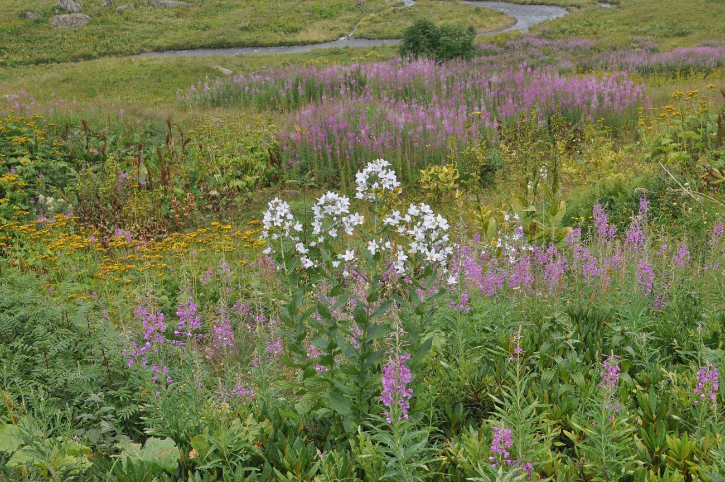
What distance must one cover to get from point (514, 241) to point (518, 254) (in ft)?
0.37

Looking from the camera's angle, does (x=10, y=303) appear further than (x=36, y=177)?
No

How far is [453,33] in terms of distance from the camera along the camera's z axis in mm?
17828

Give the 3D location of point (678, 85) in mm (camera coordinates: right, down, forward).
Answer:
(8261, -4054, 14859)

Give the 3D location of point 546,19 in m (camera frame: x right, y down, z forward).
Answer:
(13.75, -16.48, 42.41)

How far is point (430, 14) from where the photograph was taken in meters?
46.4

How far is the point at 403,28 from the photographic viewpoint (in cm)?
3997

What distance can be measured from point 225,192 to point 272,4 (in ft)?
154

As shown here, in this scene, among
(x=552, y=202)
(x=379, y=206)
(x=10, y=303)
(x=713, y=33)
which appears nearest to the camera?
(x=379, y=206)

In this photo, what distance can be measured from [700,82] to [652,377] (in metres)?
15.5

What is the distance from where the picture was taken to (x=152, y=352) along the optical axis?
3.78 meters

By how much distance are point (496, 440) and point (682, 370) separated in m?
1.82

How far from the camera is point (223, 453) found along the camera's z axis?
237cm

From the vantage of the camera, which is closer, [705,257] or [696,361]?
[696,361]

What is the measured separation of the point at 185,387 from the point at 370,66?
12887 mm

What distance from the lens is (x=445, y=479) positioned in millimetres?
2369

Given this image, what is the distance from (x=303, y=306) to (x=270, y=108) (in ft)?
31.1

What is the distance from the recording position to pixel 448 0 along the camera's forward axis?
54.7 meters

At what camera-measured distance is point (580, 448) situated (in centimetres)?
229

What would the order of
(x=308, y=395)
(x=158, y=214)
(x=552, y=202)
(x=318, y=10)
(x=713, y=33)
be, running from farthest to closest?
1. (x=318, y=10)
2. (x=713, y=33)
3. (x=158, y=214)
4. (x=552, y=202)
5. (x=308, y=395)

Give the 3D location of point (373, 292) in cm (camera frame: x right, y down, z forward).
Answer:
(5, 23, 250)

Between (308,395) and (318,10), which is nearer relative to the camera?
(308,395)

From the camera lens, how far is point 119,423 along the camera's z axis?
339cm
